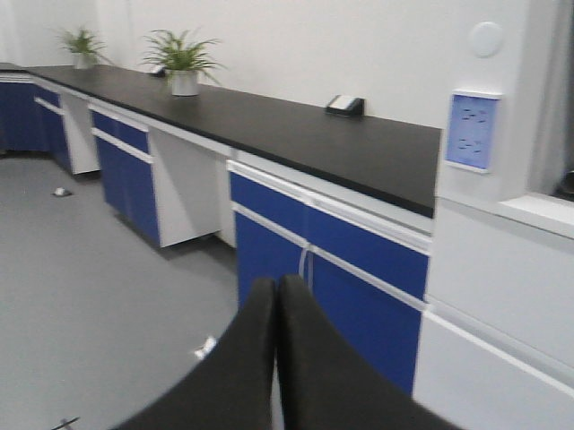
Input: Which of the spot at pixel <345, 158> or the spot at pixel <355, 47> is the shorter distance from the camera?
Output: spot at pixel <345, 158>
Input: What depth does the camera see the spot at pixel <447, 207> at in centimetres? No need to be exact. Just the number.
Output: 73
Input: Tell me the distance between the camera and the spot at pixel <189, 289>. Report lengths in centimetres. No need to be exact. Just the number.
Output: 195
